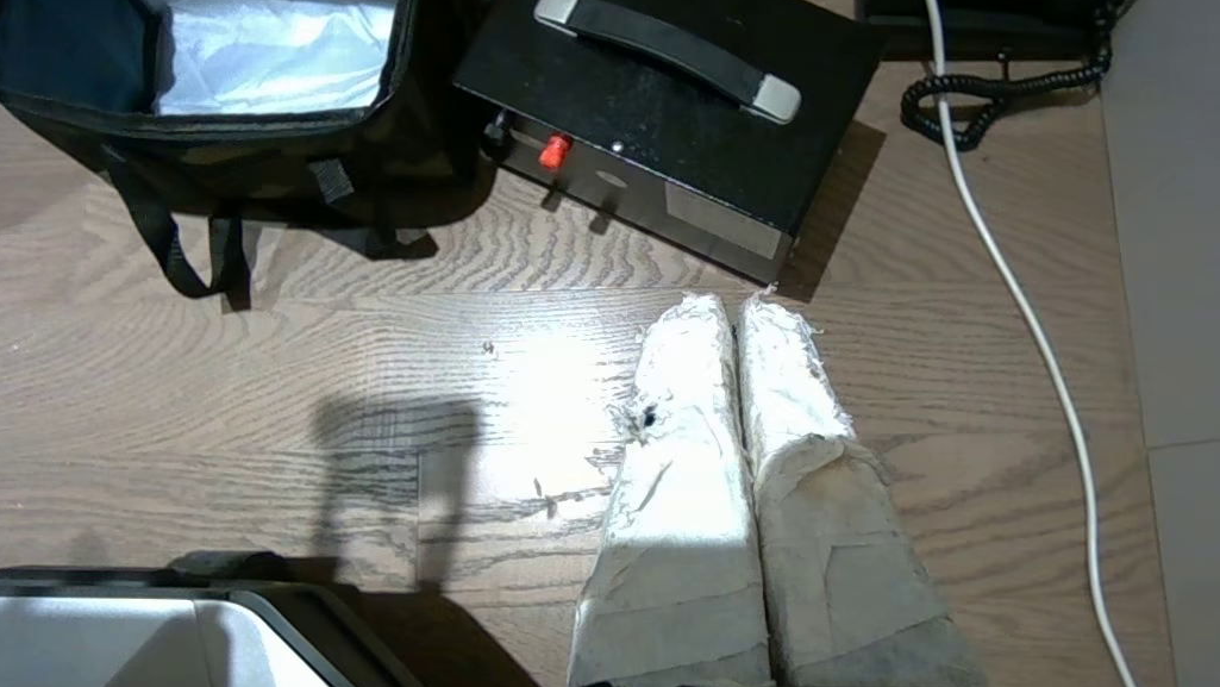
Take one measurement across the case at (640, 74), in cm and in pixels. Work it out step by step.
Real size ~ 27.4 cm
Opposite edges: (492, 5), (830, 163)
Size in the image = sqrt((830 - 492)**2 + (163 - 5)**2) = 373 px
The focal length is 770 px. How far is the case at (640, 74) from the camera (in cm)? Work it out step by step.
Depth = focal length * real size / size in the image = 770 * 27.4 / 373 = 56.6 cm
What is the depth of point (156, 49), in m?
0.714
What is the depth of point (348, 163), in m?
0.576
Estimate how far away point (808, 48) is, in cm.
54.8
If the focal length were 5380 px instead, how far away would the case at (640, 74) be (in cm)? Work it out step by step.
Depth = focal length * real size / size in the image = 5380 * 27.4 / 373 = 395.2 cm
